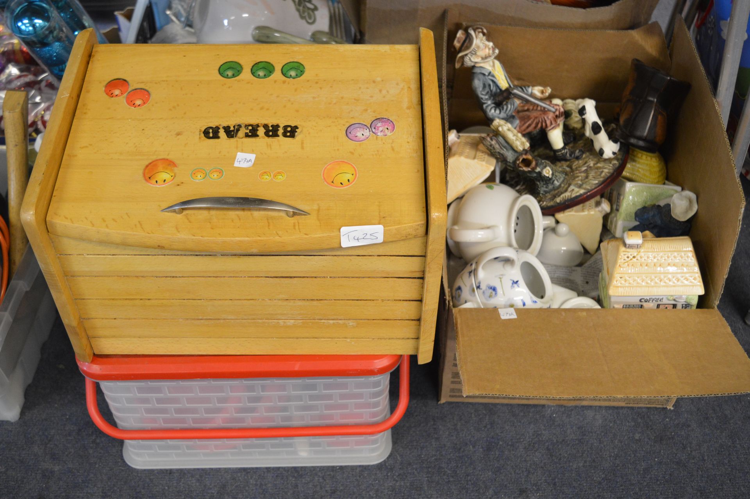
<question>What's the spatial distance between the red plastic lid seen at [235, 366] and the ceramic figurine of man seen at [502, 100]?</question>
<answer>Approx. 44.8 centimetres.</answer>
<question>Tell me how far into the scene the bread bin lid seen at [230, 119] sits, measured from the camera.</question>
<answer>Approx. 85.3 centimetres.</answer>
<question>The wooden bread bin seen at [229, 233] is how far from the white teapot seen at [503, 281]?</question>
<answer>Approx. 34.4 centimetres.</answer>
<question>I'd like the distance from the camera to the white teapot seen at [503, 281].</question>
<answer>Approx. 98.1 centimetres.</answer>
<question>How far away from the viewer does pixel [496, 24] sit?</question>
<answer>Approx. 108.8 centimetres.</answer>
<question>depth from camera for the plastic container seen at [247, 409]</question>
<answer>Approx. 98.5 centimetres.</answer>
<question>How far away does pixel [42, 171] sit from the point where this was shot?</question>
<answer>Approx. 79.4 centimetres.</answer>
<question>What's the as-the-crow-flies distance from the plastic container seen at [247, 409] to the bread bin lid seen at [230, 119]?</question>
<answer>Approx. 33.2 centimetres.</answer>
